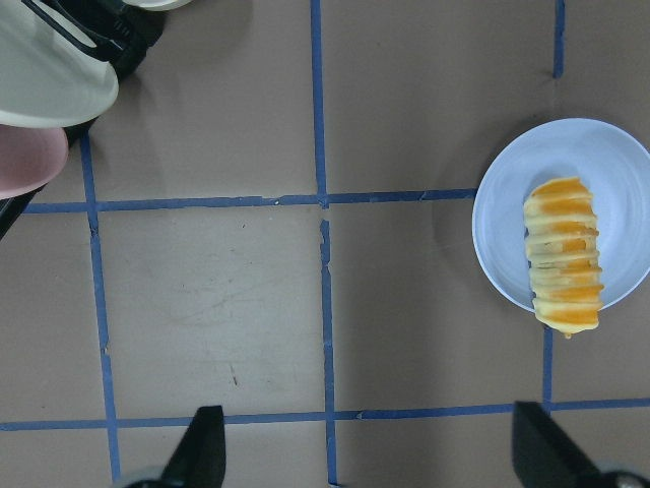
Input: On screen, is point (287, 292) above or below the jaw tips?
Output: above
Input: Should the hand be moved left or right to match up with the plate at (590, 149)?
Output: right
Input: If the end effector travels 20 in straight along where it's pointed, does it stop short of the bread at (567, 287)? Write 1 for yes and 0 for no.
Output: 0
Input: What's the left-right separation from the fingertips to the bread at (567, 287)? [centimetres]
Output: 21.2 cm right
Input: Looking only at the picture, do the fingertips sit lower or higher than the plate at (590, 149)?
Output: lower
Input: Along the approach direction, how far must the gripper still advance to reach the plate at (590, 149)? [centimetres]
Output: 33.9 cm
